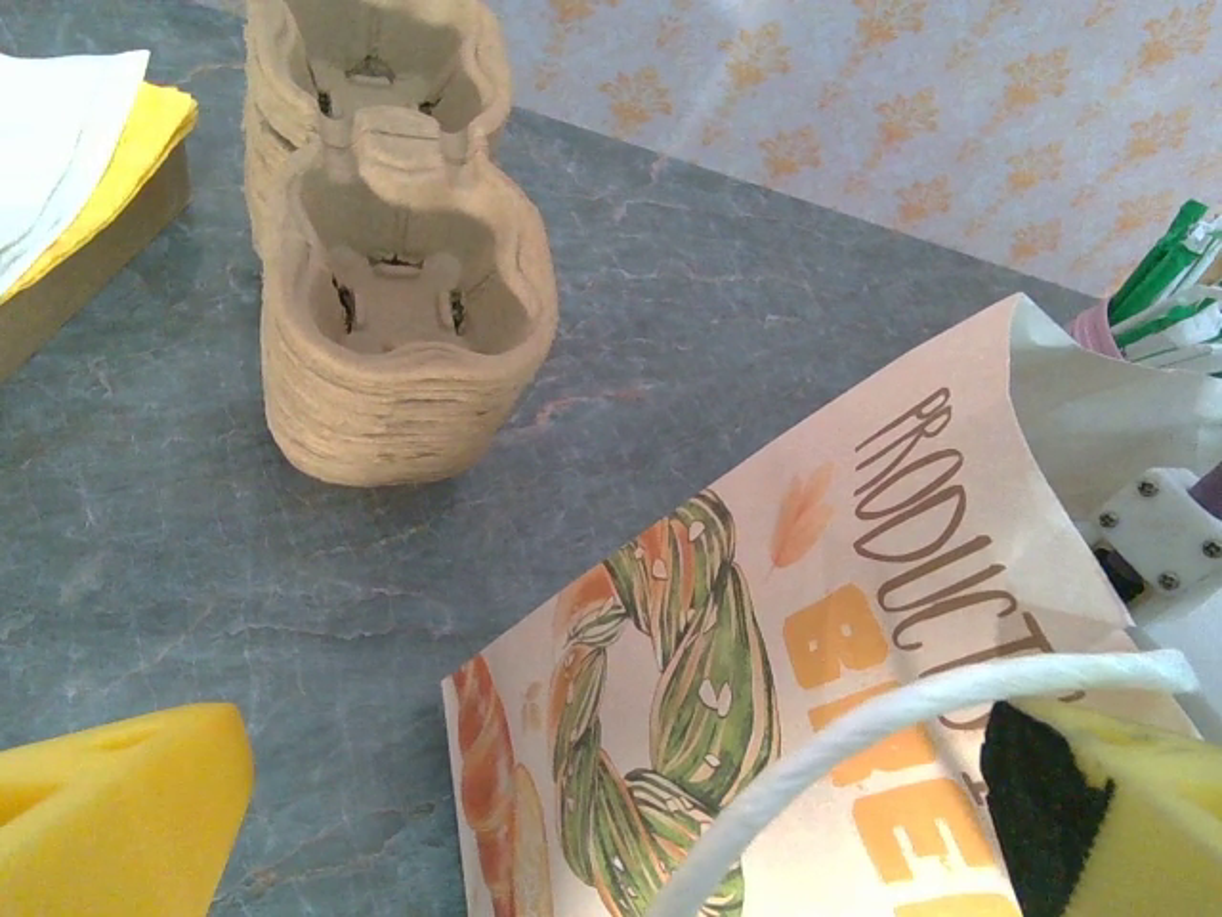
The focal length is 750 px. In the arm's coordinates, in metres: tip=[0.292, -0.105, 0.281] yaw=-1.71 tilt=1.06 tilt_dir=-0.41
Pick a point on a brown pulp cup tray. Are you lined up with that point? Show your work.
Brown pulp cup tray: pixel (409, 277)
Going straight down, the gripper lands at: (339, 857)
Gap right in the picture ≈ -0.022 m (measured in the arm's xy plane; from this camera angle, the point appears right of the landing spot)
Gap up in the picture ≈ 0.214 m
Picture right, in the arm's axes = (cos(yaw), sin(yaw)) = (cos(-1.71), sin(-1.71)) = (-0.139, -0.990)
Picture up, in the arm's axes = (-sin(yaw), cos(yaw)) = (0.990, -0.139)
Move = gap right × picture right + gap up × picture up = -0.022 × (-0.139, -0.990) + 0.214 × (0.990, -0.139) = (0.215, -0.008) m
New position = tip + move = (0.292, -0.105) + (0.215, -0.008) = (0.507, -0.113) m
Length of the move = √(0.215² + (-0.008)²) = 0.215 m
Lined up (within 0.02 m)? 0.215 ≥ 0.02, so no
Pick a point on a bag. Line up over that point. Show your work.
Bag: pixel (898, 543)
Going straight down, the gripper lands at: (339, 857)
Gap right in the picture ≈ 0.071 m
Gap up in the picture ≈ 0.045 m
Picture right, in the arm's axes = (cos(yaw), sin(yaw)) = (cos(-1.71), sin(-1.71)) = (-0.139, -0.990)
Picture up, in the arm's axes = (-sin(yaw), cos(yaw)) = (0.990, -0.139)
Move = gap right × picture right + gap up × picture up = 0.071 × (-0.139, -0.990) + 0.045 × (0.990, -0.139) = (0.035, -0.077) m
New position = tip + move = (0.292, -0.105) + (0.035, -0.077) = (0.327, -0.182) m
Length of the move = √(0.035² + (-0.077)²) = 0.085 m
Lined up before moving (within 0.02 m)? 0.085 ≥ 0.02, so no
